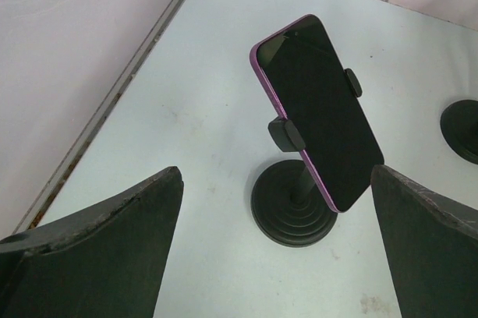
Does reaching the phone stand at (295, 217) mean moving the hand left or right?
right
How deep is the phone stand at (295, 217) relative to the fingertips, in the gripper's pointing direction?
99 mm
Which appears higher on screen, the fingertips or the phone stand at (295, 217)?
the fingertips
